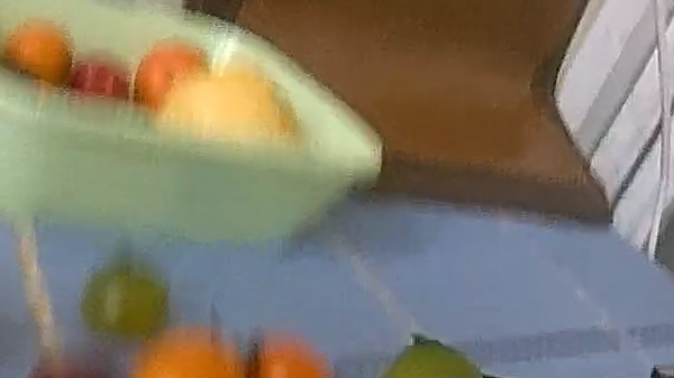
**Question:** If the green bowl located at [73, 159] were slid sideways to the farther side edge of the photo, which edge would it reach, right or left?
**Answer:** right

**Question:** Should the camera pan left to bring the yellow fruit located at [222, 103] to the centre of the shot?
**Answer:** yes

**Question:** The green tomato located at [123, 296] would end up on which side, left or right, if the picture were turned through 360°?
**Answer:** left

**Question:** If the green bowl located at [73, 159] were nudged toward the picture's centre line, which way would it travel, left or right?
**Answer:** right

